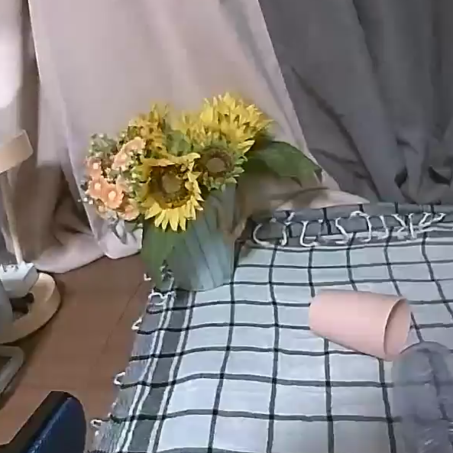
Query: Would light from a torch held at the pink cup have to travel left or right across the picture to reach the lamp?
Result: left
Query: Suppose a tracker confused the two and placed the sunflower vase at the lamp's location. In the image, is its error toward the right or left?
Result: left
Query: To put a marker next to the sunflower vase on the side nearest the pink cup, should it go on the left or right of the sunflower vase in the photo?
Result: right
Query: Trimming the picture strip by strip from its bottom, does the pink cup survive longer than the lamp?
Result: no
